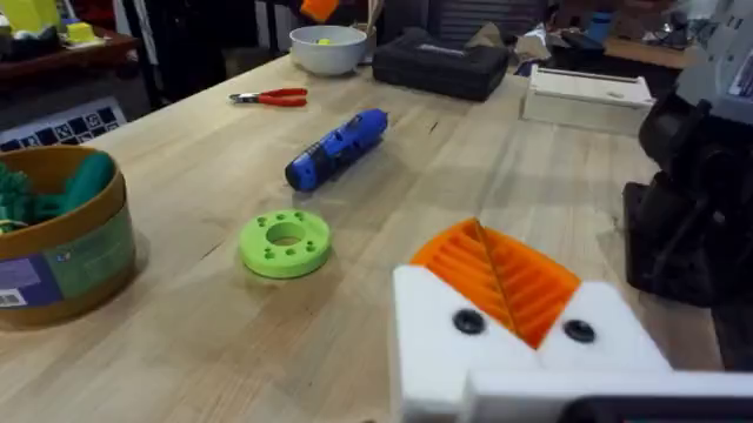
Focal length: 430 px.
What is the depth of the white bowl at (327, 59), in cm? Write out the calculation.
Actual span ≈ 14.2 cm
Edges: (292, 50), (365, 50)
Span in the image = 365 − 292 = 73 px
Depth = focal length × actual span ÷ span in the image = 430 × 14.2 ÷ 73 = 83.6 cm
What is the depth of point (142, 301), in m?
0.372
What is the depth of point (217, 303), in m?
0.374
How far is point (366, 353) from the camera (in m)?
0.338
